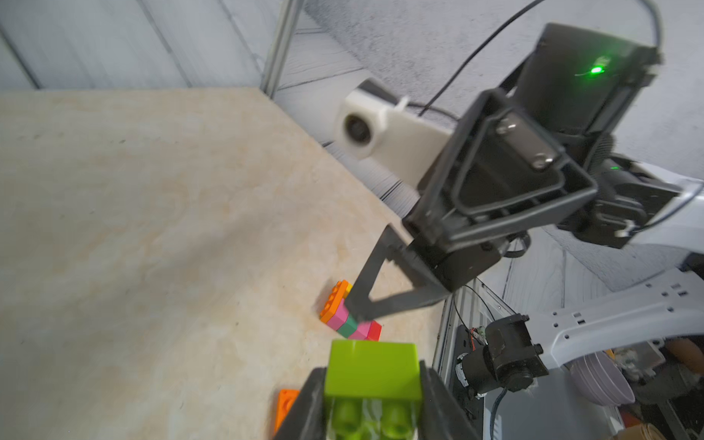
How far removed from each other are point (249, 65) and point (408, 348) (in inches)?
29.80

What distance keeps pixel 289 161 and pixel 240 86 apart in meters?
0.261

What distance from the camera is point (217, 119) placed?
1.822 feet

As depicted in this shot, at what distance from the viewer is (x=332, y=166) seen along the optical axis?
68.5cm

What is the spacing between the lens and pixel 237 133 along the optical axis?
55.7 centimetres

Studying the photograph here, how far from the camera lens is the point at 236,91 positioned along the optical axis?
662 mm

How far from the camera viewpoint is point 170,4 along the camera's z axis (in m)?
0.476

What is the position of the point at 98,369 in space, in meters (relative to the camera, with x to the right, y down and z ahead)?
(-0.228, 0.125, 0.238)

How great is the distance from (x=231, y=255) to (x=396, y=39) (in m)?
0.568

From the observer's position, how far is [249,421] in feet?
0.866

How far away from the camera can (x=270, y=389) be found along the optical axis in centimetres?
29.1

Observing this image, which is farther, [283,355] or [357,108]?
[283,355]

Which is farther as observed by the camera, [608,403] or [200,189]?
[608,403]

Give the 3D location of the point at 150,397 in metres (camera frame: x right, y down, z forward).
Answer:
(-0.186, 0.154, 0.241)

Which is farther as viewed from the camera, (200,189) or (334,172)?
(334,172)

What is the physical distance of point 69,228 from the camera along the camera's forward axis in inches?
11.71

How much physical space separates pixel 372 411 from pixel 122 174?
44.7cm
